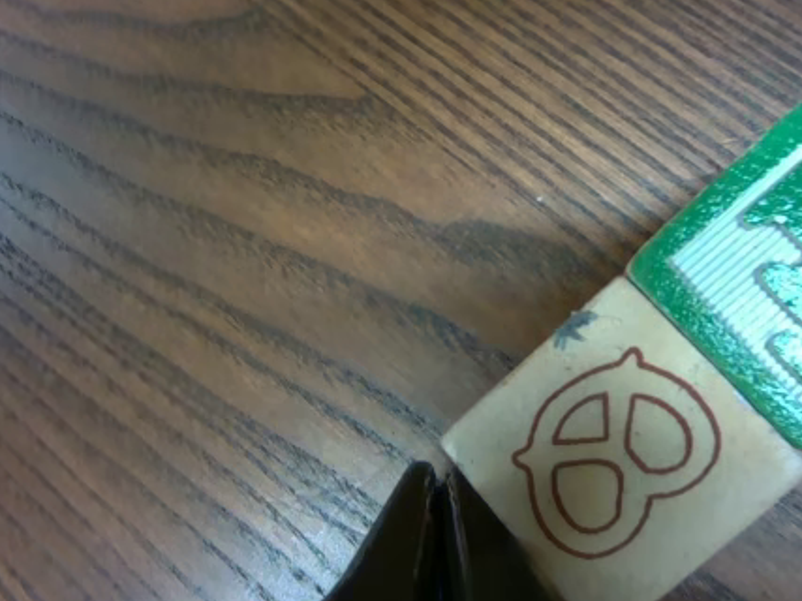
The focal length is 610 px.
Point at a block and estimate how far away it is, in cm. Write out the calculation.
Pixel: (620, 457)
Endpoints: (528, 360), (708, 557)
Size in pixels = √((708 − 528)² + (557 − 360)²) = 267 px
Actual size ≈ 3.0 cm
Depth = focal length × actual size / size in pixels = 610 × 3.0 / 267 = 6.9 cm
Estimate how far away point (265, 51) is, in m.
0.123
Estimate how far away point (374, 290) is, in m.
0.111
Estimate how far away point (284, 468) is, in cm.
11.1
